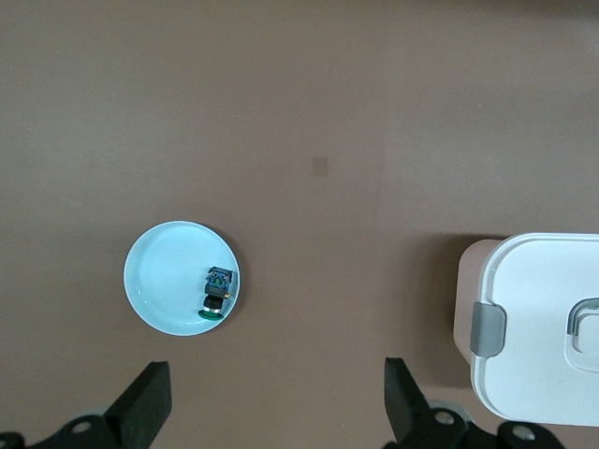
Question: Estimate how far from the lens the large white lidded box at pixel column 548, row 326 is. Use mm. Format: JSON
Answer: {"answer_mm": 431}

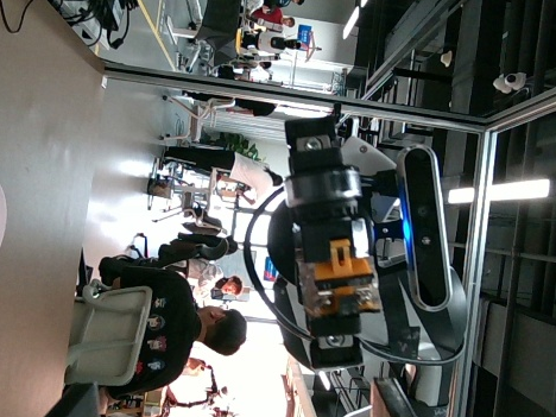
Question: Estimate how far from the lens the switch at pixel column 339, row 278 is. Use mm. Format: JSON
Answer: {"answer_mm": 211}

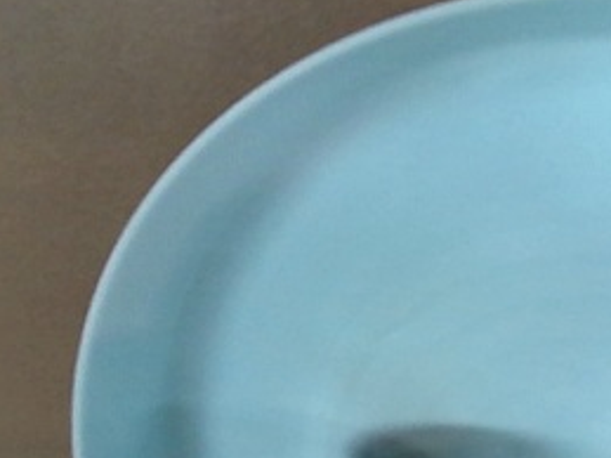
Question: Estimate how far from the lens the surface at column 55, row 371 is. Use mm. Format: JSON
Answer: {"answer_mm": 187}

